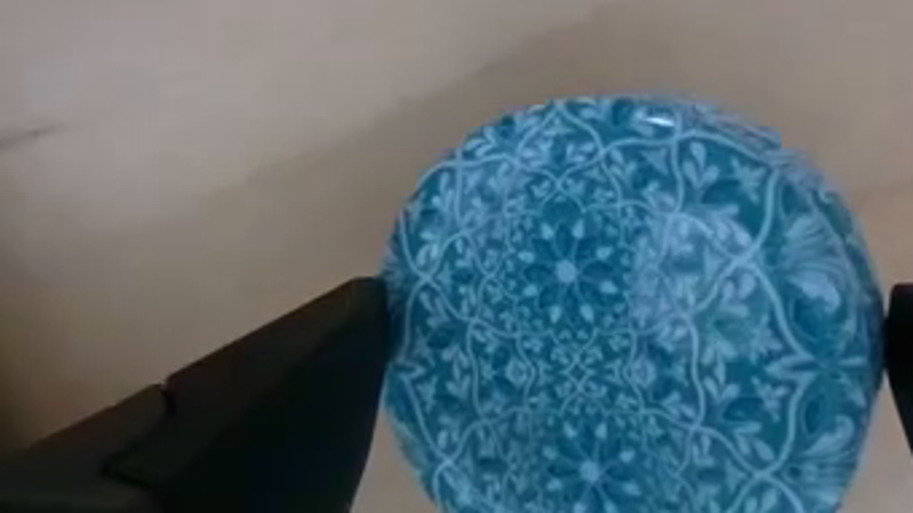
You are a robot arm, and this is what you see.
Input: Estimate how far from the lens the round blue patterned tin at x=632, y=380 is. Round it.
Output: I'd say 4 in.
